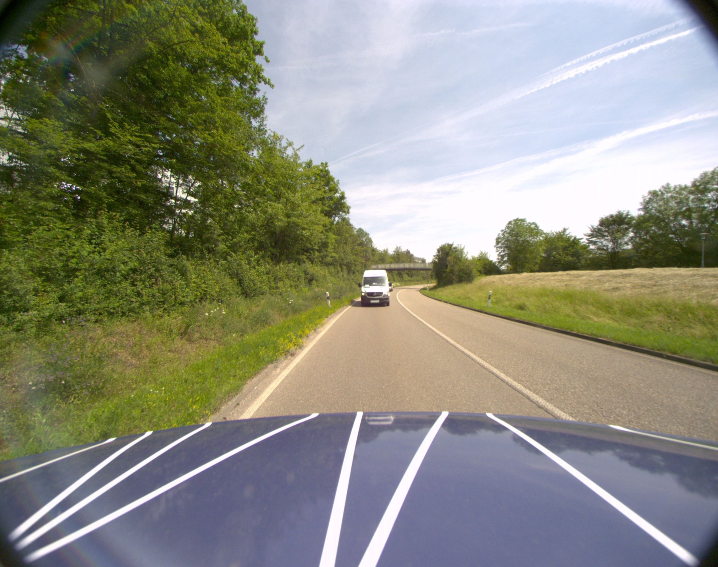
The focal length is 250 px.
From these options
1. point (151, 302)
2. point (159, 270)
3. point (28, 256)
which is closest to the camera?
point (28, 256)

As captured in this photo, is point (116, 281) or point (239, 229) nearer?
point (116, 281)

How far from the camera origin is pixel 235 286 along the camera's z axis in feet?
35.9

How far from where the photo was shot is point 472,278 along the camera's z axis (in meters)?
34.4

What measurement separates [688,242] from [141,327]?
162 ft

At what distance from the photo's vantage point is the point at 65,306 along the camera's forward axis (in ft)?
15.3

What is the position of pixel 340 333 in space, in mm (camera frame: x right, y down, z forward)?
(-709, 1623, 8715)

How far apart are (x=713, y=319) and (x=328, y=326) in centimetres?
1161

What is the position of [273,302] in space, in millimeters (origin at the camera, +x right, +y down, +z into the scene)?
(-4261, 802, 12353)

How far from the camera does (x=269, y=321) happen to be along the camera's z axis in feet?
29.9

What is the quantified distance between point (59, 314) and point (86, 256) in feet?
3.96

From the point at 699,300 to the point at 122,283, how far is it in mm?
17667

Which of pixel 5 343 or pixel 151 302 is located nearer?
pixel 5 343

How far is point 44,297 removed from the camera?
4.45m

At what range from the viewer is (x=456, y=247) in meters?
51.2

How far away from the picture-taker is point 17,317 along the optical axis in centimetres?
393

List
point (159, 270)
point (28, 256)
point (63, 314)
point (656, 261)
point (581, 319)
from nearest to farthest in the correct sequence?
point (63, 314), point (28, 256), point (159, 270), point (581, 319), point (656, 261)

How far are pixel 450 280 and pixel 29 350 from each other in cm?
4396

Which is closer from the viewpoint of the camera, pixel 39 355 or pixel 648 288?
pixel 39 355

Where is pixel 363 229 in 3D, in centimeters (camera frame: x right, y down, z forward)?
(77, -1289, 5678)

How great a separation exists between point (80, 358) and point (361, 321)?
8.67 m

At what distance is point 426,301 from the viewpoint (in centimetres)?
2287

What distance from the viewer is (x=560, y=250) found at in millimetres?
50993
